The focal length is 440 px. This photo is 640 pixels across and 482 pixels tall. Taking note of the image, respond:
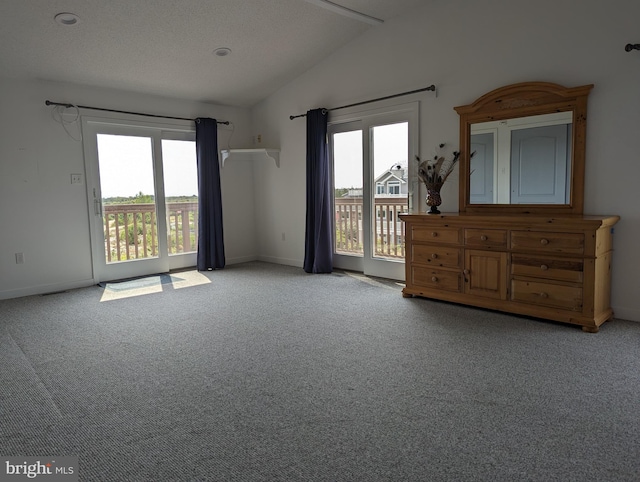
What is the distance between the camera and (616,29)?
3.28 metres

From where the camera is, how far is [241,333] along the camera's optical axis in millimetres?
3307

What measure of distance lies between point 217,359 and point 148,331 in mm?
895

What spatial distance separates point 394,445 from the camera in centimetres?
185

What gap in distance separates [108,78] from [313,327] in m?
3.67

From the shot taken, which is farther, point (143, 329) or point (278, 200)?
point (278, 200)

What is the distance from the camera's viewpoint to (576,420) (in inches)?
78.7

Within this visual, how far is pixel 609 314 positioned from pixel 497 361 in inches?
54.9

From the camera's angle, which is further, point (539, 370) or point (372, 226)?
point (372, 226)

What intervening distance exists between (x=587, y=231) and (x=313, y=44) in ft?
11.4

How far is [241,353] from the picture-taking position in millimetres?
2900

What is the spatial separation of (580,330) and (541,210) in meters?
1.05

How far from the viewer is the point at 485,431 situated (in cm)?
193

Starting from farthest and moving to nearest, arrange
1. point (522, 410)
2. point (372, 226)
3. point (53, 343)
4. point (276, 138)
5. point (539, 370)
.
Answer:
point (276, 138)
point (372, 226)
point (53, 343)
point (539, 370)
point (522, 410)

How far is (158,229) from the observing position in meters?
5.68

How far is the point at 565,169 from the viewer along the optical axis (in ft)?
11.8

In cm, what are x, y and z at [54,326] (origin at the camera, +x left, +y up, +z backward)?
(218, -70, -358)

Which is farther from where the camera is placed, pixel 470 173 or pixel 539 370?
pixel 470 173

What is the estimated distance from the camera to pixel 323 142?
5.42m

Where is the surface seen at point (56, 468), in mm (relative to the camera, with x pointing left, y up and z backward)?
(1056, -912, -1751)

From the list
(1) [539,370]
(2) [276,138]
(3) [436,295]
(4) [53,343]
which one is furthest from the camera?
(2) [276,138]

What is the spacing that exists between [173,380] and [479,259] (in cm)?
255

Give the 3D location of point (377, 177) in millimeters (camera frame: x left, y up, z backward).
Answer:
(-675, 745, -5125)
